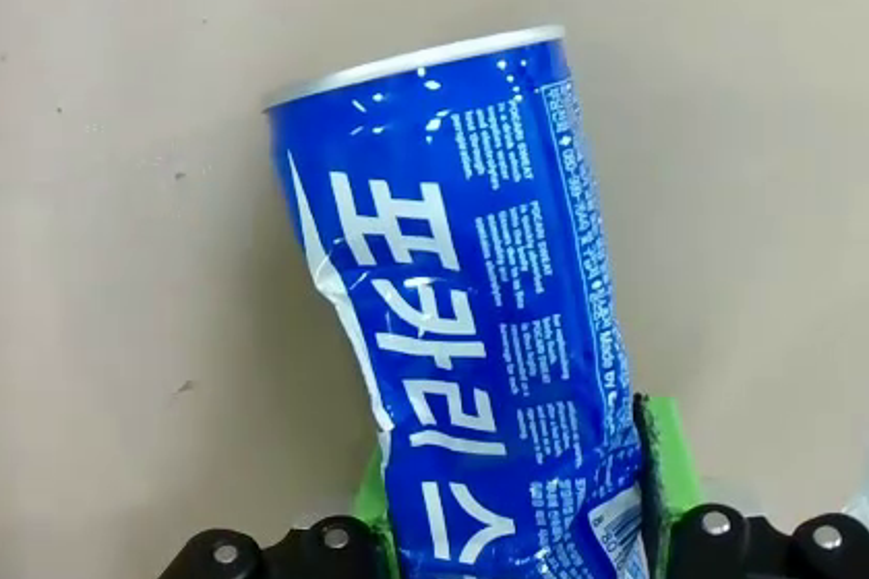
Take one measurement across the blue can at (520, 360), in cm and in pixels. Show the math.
True size ≈ 3.8 cm
Opposite edges: (371, 393), (620, 339)
Size in the image = √((620 − 371)² + (393 − 339)²) = 255 px
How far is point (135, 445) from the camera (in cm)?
14.0
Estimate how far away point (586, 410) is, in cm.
10.8
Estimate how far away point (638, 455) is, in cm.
12.3
